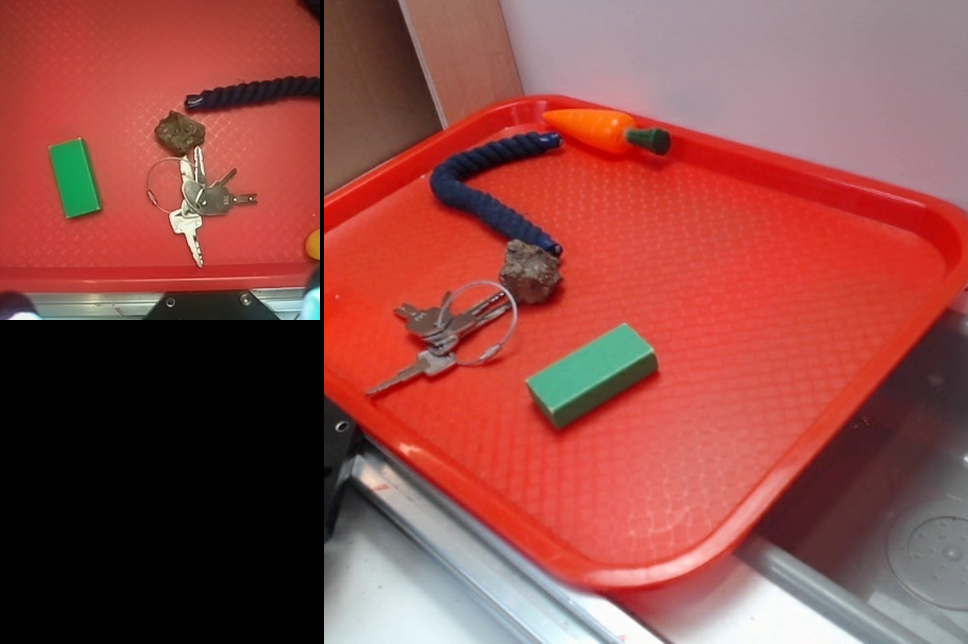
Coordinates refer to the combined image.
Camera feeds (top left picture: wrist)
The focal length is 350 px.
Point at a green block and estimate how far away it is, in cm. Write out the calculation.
Location: (74, 177)
Endpoints: (65, 141), (84, 215)
Size in pixels = sqrt((84 - 65)^2 + (215 - 141)^2) = 76 px
Physical size ≈ 6.6 cm
Distance = focal length * physical size / size in pixels = 350 * 6.6 / 76 = 30.4 cm
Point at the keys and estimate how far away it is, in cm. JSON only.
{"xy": [201, 200], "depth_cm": 30.0}
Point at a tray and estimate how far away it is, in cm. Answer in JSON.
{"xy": [18, 50], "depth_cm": 31.3}
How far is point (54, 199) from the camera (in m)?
0.303
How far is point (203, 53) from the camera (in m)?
0.314
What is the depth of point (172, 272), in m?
0.291
